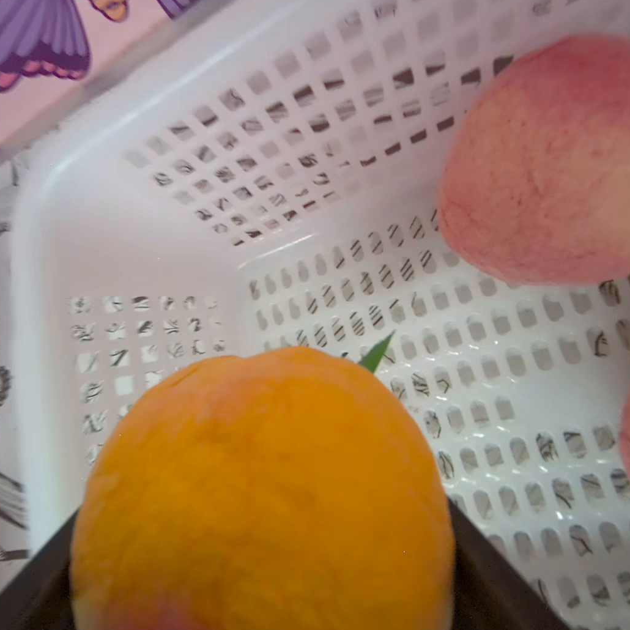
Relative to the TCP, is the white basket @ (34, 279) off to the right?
no
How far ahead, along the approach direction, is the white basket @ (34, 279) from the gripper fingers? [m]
0.072 m
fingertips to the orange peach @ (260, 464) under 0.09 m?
yes
